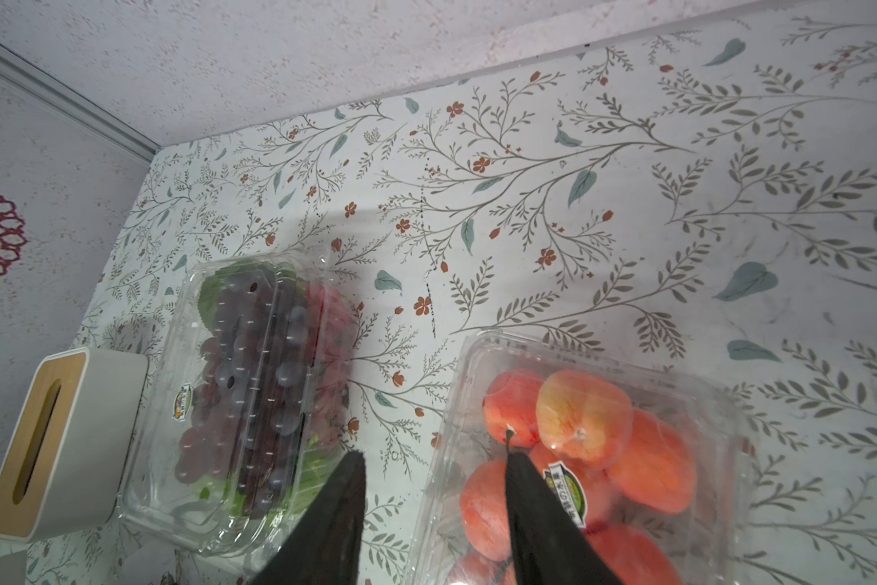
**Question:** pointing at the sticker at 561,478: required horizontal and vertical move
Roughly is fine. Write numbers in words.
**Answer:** Two inches to the right / two inches down.

